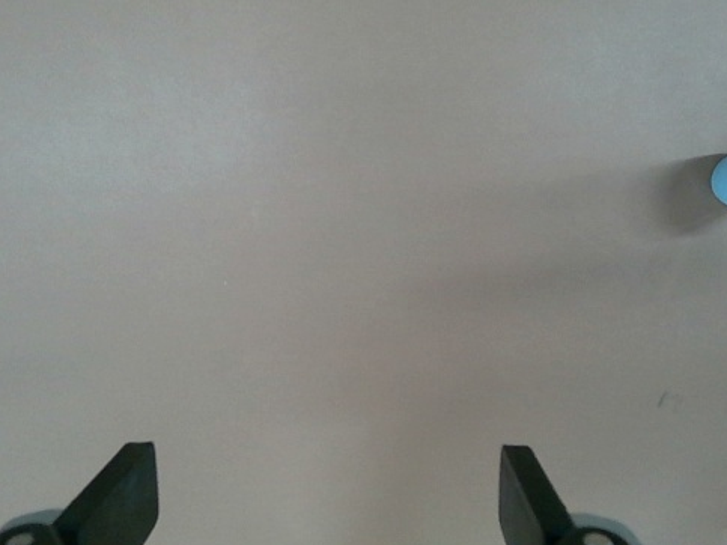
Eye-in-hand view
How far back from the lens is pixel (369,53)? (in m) 0.568 m.
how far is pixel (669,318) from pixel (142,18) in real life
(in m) 0.623 m.
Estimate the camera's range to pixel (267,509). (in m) 0.661 m.
